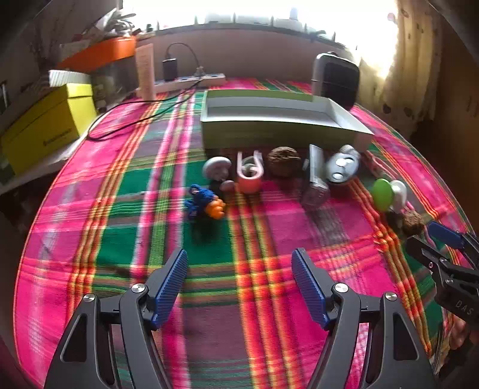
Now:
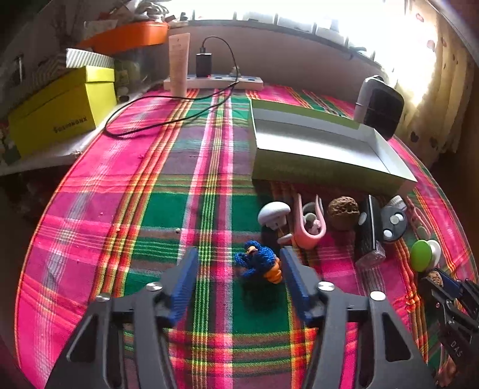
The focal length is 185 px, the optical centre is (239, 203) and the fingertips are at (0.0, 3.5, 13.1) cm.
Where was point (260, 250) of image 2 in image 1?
[200, 190]
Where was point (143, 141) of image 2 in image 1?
[120, 139]
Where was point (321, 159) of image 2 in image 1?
[263, 122]
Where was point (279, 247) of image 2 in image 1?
[222, 193]
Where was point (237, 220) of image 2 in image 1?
[189, 179]
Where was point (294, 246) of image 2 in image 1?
[238, 192]
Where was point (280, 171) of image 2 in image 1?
[227, 138]
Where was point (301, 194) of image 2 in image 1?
[244, 151]
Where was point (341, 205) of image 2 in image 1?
[278, 153]
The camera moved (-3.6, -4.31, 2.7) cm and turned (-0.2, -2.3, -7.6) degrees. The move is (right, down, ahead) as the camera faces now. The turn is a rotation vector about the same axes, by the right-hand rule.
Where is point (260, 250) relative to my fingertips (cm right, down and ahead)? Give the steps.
Same point in image 1: (200, 190)
Lens distortion: small
With the camera's turn undone = (200, 190) rotated by (0.2, 2.3, 7.6) degrees = (210, 185)
Shift in y = 185 - 250 = -65 px
Pixels from centre = 185 - 203 = -18 px
Depth = (focal length * move down - pixels from centre * move ahead) / shift = (185 * (-4.31) - (-18) * 2.7) / (-65) = (-797.35 - (-48.6)) / (-65) = -748.75 / (-65) = 11.5 cm
Right of the camera = (x - centre x) * depth / focal length = (260 - 239) * 11.5 / 185 = 1.3 cm
Down from the camera = (y - centre y) * depth / focal length = (250 - 203) * 11.5 / 185 = 2.9 cm
Offset = (right, down, depth) - fingertips = (1.3, 2.9, 11.5) - (0.0, 3.5, 13.1) = (1.3, -0.6, -1.6) cm
Between the fingers? yes
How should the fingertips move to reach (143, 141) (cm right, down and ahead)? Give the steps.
Same point in image 1: (120, 139)
Lens distortion: too large to triangulate
Estimated depth ≈ 21.3 cm
Right of the camera ≈ -12.8 cm
Down from the camera ≈ -8.2 cm
Offset = (right, down, depth) - fingertips = (-12.8, -8.2, 21.3) - (0.0, 3.5, 13.1) = (-12.8, -11.7, 8.2) cm
Between the fingers? no
